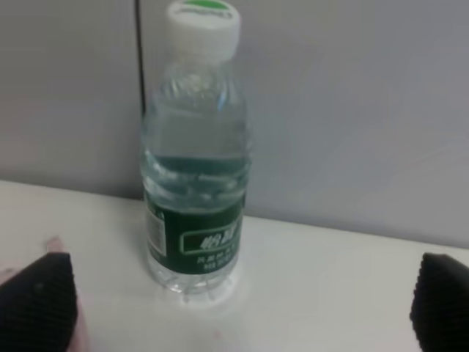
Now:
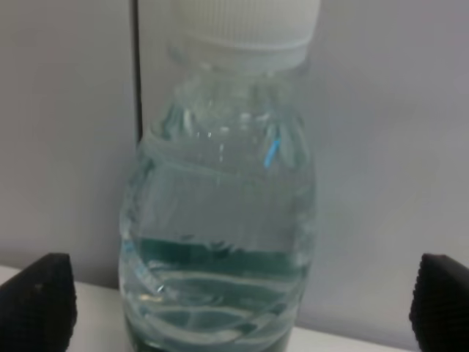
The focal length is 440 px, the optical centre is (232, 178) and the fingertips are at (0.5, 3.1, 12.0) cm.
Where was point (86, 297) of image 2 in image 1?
[109, 204]
